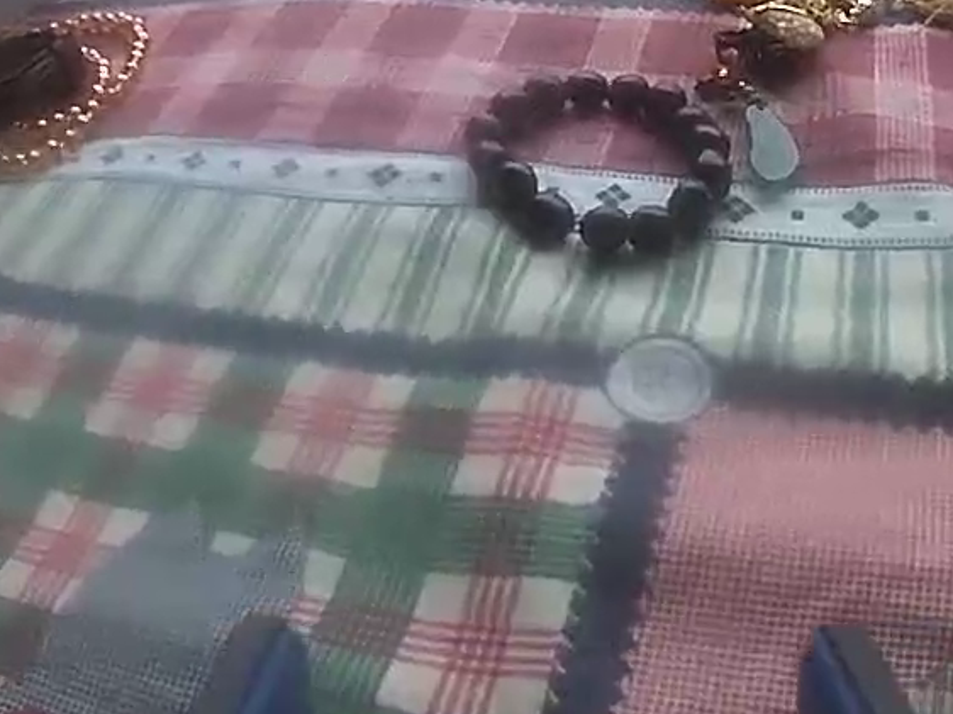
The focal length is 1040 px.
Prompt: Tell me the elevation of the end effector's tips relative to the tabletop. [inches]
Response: About 2.2 inches

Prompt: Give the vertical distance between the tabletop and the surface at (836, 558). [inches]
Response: About 0.0 inches

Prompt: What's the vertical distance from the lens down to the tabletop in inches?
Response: About 7.0 inches

